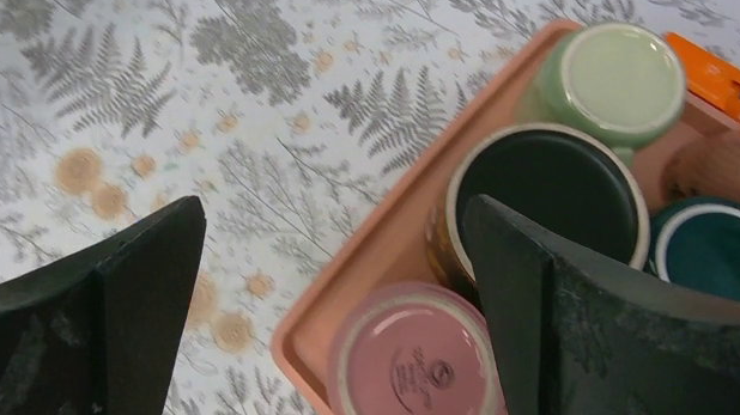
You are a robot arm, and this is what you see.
How much approach distance remains between the fingertips and the salmon-pink rectangular plastic tray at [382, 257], in inches? Digits only.
3.7
How far across, left or right, is the dark teal mug at [721, 254] from the jaws, in inches? Digits only. Count right as positive.
+8.2
Is the salmon-pink rectangular plastic tray right of the gripper or left of it?
right
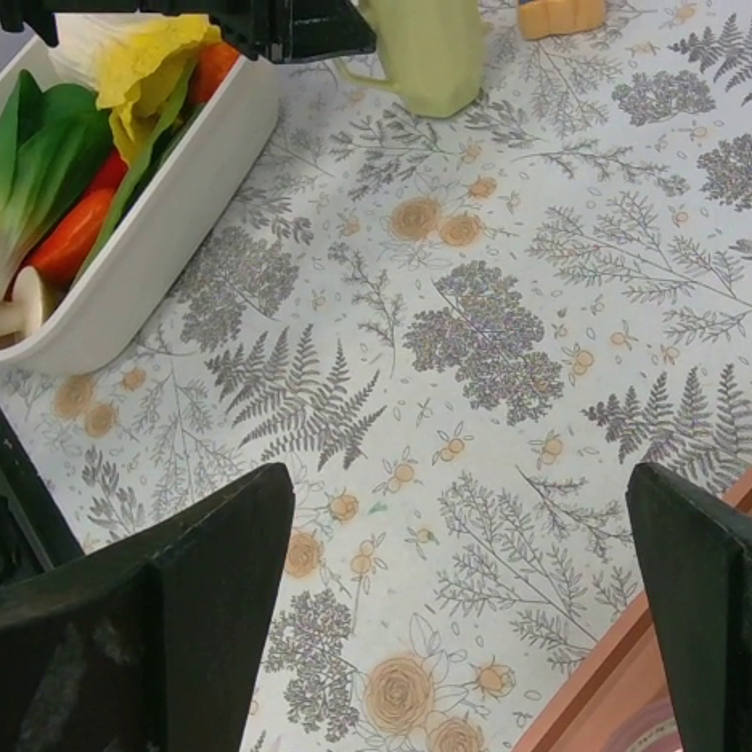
How much approach distance remains between the fingertips and the salmon-pink rectangular plastic tray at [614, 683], in inches? Digits only.
1.0
How far across, left or right, is the salmon-pink rectangular plastic tray from the jaws, in inches? Digits only. Count right as positive.
+2.9
